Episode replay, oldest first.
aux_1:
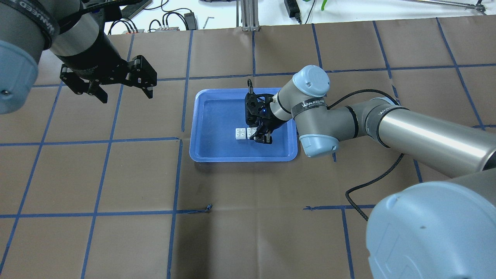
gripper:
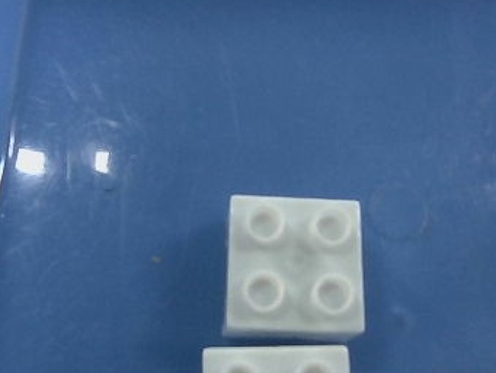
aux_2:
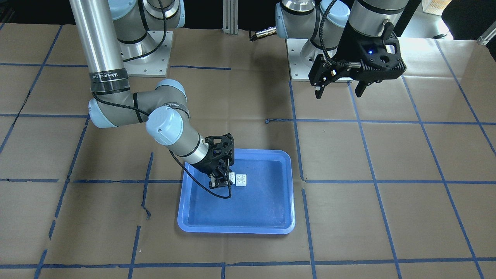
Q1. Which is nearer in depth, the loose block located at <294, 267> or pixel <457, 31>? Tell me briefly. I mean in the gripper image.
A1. That would be the loose block located at <294, 267>.

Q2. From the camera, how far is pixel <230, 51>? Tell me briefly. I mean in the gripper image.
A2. About 0.20 meters.

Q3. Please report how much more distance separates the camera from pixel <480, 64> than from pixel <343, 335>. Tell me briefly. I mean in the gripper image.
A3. About 0.04 meters further away.

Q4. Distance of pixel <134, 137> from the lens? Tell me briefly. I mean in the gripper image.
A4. 0.19 meters or so.

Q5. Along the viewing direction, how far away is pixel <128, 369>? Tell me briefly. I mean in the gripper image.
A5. Close to 0.17 meters.

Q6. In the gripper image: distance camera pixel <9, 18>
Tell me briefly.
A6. I'd say 0.19 meters.

